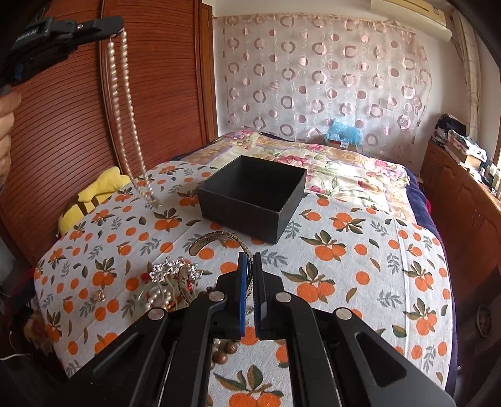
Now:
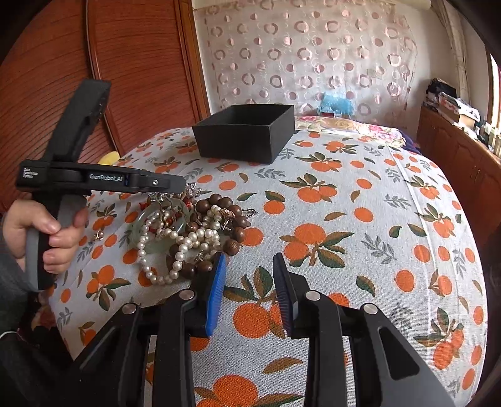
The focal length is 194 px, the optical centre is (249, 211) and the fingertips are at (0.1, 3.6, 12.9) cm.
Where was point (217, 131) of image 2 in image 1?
[222, 202]
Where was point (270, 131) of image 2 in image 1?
[279, 217]
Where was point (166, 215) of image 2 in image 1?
[168, 297]
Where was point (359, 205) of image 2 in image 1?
[352, 306]
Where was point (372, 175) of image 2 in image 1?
[373, 265]
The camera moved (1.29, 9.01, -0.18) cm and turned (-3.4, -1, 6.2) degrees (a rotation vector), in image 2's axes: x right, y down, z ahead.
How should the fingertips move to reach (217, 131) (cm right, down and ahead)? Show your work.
Match in image 1: (222, 202)
Lens distortion: too large to triangulate
Estimated depth ≈ 25.7 cm
Right of the camera ≈ -4.7 cm
Down from the camera ≈ -11.3 cm
From the fingertips = (right, down, depth) − fingertips = (-4.7, -11.3, 25.7) − (0.1, 3.6, 12.9) = (-4.8, -14.9, 12.8) cm
Between the fingers? no
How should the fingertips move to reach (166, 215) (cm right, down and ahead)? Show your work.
Match in image 1: (168, 297)
Lens distortion: too large to triangulate
Estimated depth ≈ 19.5 cm
Right of the camera ≈ -9.0 cm
Down from the camera ≈ 0.4 cm
From the fingertips = (right, down, depth) − fingertips = (-9.0, 0.4, 19.5) − (0.1, 3.6, 12.9) = (-9.1, -3.2, 6.6) cm
Between the fingers? no
